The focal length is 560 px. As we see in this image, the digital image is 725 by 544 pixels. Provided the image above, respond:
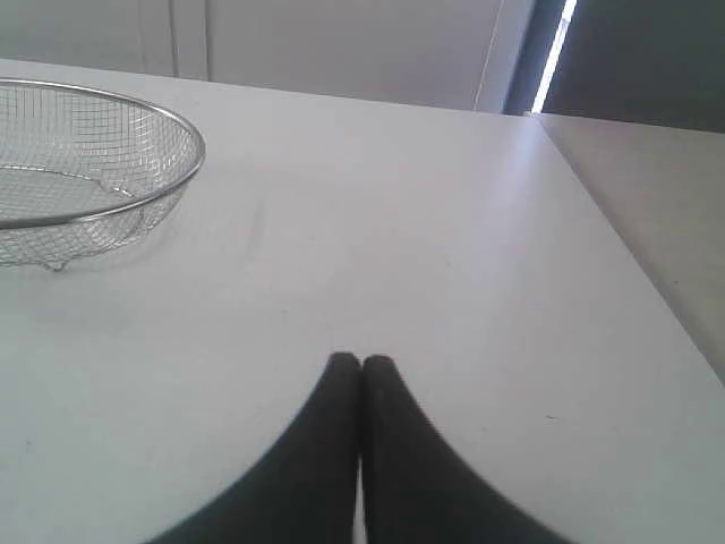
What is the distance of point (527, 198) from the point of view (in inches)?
20.89

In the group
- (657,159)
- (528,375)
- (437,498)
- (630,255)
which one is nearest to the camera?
(437,498)

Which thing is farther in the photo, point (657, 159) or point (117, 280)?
point (657, 159)

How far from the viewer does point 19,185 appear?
45.8 cm

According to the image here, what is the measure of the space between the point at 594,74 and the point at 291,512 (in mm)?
882

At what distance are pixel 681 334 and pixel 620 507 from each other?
161 millimetres

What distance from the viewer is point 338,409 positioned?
0.302ft

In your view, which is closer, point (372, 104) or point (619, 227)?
point (619, 227)

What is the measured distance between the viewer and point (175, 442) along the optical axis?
280 mm

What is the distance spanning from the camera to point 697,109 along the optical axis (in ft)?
2.743

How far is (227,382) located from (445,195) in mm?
285

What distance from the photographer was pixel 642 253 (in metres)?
0.476

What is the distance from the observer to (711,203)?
0.568 m

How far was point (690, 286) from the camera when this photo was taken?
0.442 m

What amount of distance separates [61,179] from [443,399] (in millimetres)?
363

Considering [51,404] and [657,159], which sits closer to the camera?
[51,404]

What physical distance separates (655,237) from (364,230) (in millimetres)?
263

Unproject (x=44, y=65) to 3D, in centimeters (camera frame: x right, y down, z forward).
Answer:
(-37.7, -21.9, 67.2)

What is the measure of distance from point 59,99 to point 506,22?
62.2cm

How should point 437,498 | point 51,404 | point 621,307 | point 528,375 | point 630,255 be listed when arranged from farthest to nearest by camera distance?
point 630,255
point 621,307
point 528,375
point 51,404
point 437,498

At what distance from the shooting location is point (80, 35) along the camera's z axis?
2.747 feet

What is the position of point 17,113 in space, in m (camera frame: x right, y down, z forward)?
(-0.284, -0.112, 0.466)

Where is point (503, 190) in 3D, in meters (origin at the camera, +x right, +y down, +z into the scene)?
(0.137, -0.056, 0.539)
